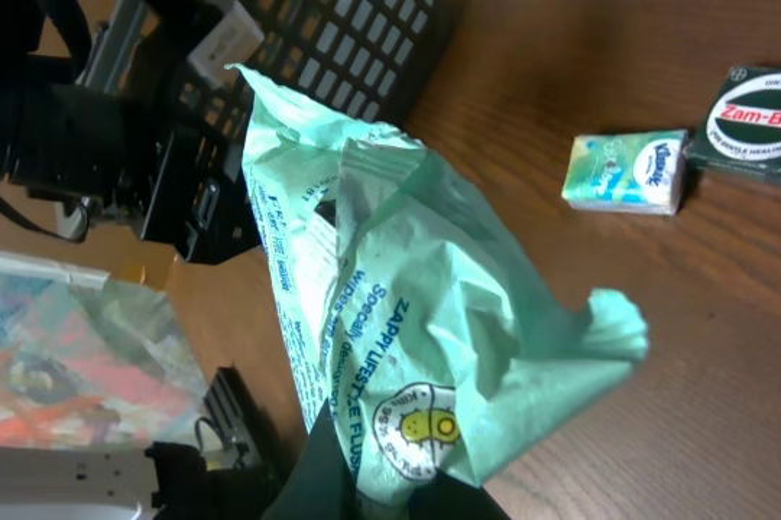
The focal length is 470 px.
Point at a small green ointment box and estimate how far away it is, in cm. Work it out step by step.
Position in the image: (761, 139)
Endpoints: (752, 176), (776, 69)
Apparent size = sqrt((776 - 752)**2 + (176 - 69)**2) = 110 px
Real size ~ 6.6 cm
Distance from the camera = focal length * real size / apparent size = 470 * 6.6 / 110 = 28.2 cm
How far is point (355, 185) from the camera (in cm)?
8.9
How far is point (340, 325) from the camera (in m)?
0.076
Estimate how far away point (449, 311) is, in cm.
7.4
